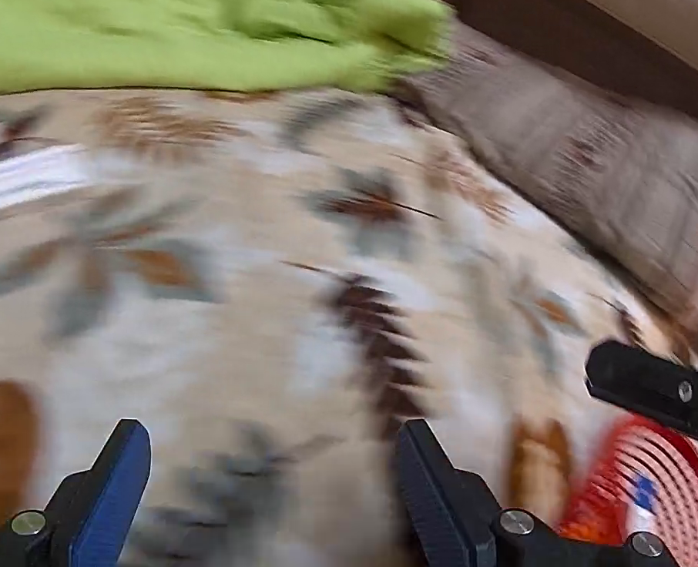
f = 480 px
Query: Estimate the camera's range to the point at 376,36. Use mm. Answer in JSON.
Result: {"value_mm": 669}
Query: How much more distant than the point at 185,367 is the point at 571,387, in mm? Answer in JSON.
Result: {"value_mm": 129}
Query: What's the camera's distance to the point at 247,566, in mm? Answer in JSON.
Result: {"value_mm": 176}
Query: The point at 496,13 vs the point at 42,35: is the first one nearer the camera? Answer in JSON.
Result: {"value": false}
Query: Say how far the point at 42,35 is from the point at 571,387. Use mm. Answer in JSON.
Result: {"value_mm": 638}
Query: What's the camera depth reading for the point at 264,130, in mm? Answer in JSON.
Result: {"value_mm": 490}
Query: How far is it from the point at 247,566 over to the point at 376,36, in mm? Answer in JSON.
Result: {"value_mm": 713}
